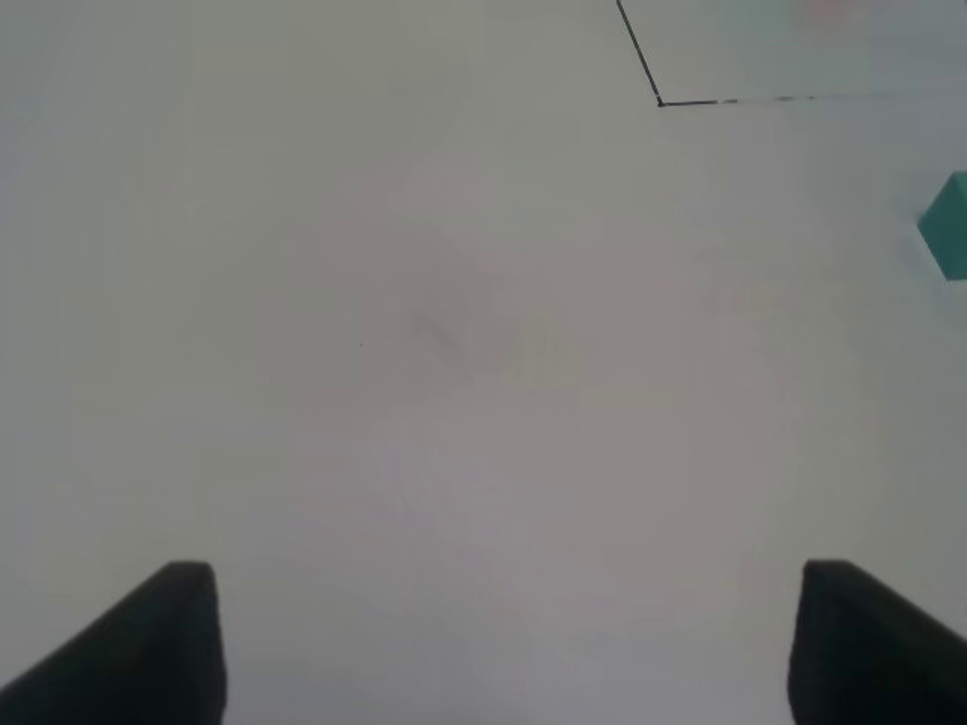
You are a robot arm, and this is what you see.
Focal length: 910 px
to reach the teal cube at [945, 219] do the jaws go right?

Yes

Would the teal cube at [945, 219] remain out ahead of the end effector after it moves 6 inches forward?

Yes

